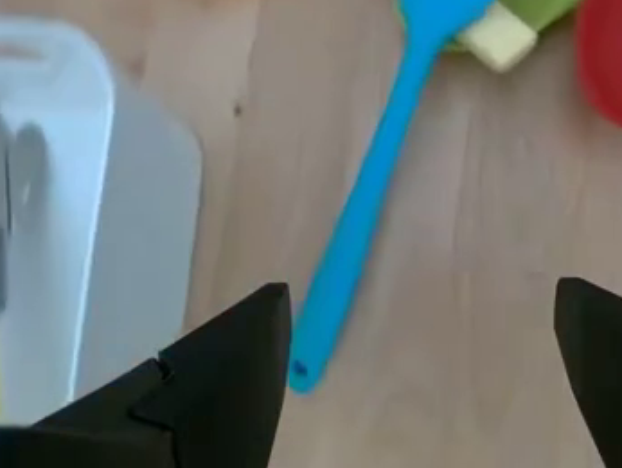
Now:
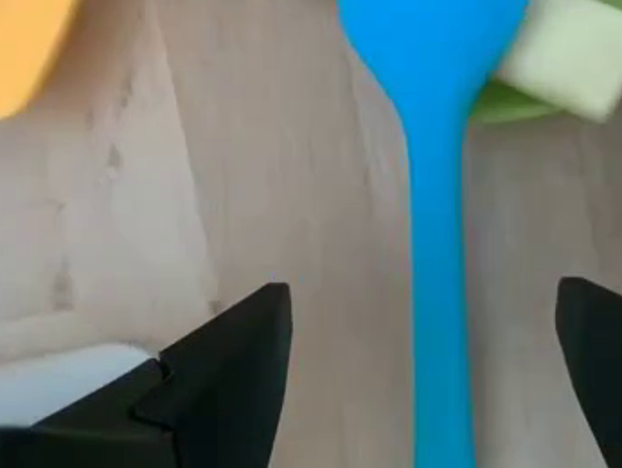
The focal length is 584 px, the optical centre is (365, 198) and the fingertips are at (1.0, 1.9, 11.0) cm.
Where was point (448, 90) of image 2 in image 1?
[437, 32]
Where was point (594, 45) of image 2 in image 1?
[505, 33]
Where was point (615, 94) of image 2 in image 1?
[508, 60]
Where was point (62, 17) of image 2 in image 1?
out of view
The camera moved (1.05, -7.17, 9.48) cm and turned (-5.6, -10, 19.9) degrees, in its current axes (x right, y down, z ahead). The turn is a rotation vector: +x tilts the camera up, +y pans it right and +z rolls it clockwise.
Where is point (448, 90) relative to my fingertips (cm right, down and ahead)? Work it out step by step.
In image 1: (437, 32)
Lens distortion: small
Corrected for the turn = (437, 32) rotated by (5.6, 10, -19.9) degrees = (470, -71)
Parallax in y = -71 - 90 = -161 px
Pixels from centre = -71 - 198 = -269 px
Depth = (focal length * move down - pixels from centre * move ahead) / parallax = (584 * (-7.17) - (-269) * 9.48) / (-161) = (-4187.28 - (-2550.12)) / (-161) = -1637.16 / (-161) = 10.2 cm
Right of the camera = (x - centre x) * depth / focal length = (448 - 365) * 10.2 / 584 = 1.4 cm
Down from the camera = (y - centre y) * depth / focal length = (90 - 198) * 10.2 / 584 = -1.9 cm
Offset = (right, down, depth) - fingertips = (1.4, -1.9, 10.2) - (1.0, 1.9, 11.0) = (0.4, -3.8, -0.8) cm
Would the fingertips close on that exact spot? no
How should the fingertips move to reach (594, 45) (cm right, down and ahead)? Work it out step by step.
In image 1: (505, 33)
Lens distortion: small
Corrected for the turn = (505, 33) rotated by (5.6, 10, -19.9) degrees = (541, -100)
Parallax in y = -100 - 45 = -145 px
Pixels from centre = -100 - 198 = -298 px
Depth = (focal length * move down - pixels from centre * move ahead) / parallax = (584 * (-7.17) - (-298) * 9.48) / (-145) = (-4187.28 - (-2825.04)) / (-145) = -1362.24 / (-145) = 9.4 cm
Right of the camera = (x - centre x) * depth / focal length = (594 - 365) * 9.4 / 584 = 3.7 cm
Down from the camera = (y - centre y) * depth / focal length = (45 - 198) * 9.4 / 584 = -2.5 cm
Offset = (right, down, depth) - fingertips = (3.7, -2.5, 9.4) - (1.0, 1.9, 11.0) = (2.7, -4.4, -1.6) cm
Would the fingertips close on that exact spot? no
